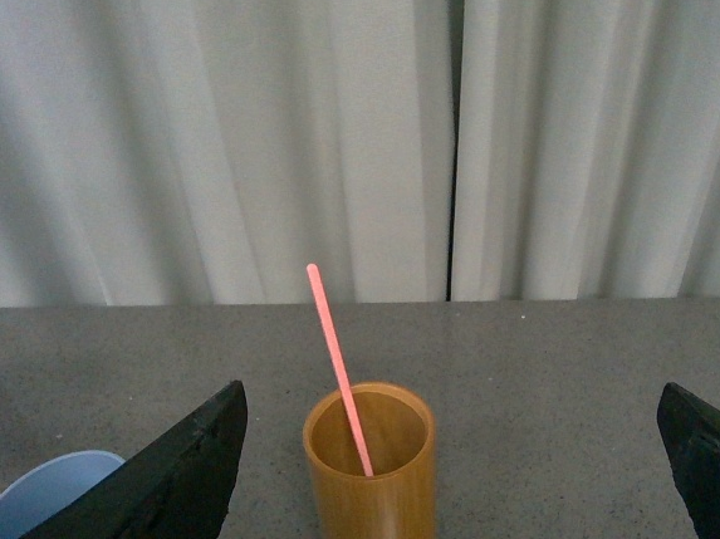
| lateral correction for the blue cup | left |
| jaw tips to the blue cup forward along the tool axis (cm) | 12 |
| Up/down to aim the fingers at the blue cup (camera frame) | down |
